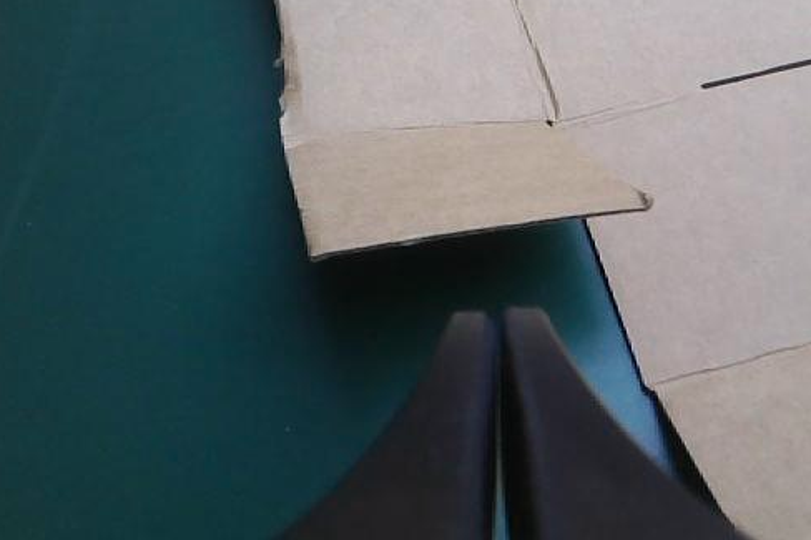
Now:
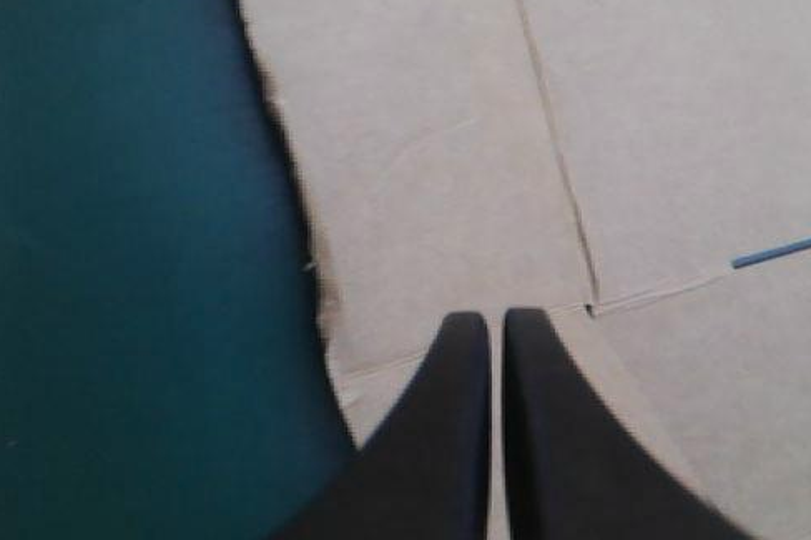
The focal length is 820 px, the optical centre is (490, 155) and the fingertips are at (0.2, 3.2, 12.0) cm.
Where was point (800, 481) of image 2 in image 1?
out of view
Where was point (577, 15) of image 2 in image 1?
out of view
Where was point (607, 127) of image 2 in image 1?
out of view
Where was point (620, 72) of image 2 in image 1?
out of view
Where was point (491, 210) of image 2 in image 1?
[450, 41]
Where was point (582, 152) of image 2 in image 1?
[542, 11]
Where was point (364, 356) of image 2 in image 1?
[316, 123]
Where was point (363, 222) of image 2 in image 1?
[327, 35]
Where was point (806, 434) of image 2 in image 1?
out of view
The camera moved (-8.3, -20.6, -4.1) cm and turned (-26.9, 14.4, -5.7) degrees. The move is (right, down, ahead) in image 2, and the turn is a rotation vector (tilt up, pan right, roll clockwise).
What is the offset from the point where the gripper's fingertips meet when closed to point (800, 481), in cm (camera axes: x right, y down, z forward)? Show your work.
Same point in image 1: out of view, so can't triangulate
Depth by eye: about 31.2 cm
Right of the camera: about 11.6 cm
Down from the camera: about 12.3 cm
Offset = (right, down, depth) - fingertips = (11.6, 12.3, 31.2) - (0.2, 3.2, 12.0) = (11.4, 9.1, 19.2) cm
Between the fingers? no
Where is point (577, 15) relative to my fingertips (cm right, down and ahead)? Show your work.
Same point in image 1: out of view, so can't triangulate
Depth by eye: about 30.9 cm
Right of the camera = (x - centre x) * depth / focal length = (577 - 490) * 30.9 / 820 = 3.3 cm
Down from the camera = (y - centre y) * depth / focal length = (15 - 155) * 30.9 / 820 = -5.3 cm
Offset = (right, down, depth) - fingertips = (3.3, -5.3, 30.9) - (0.2, 3.2, 12.0) = (3.1, -8.5, 18.9) cm
Between the fingers? no
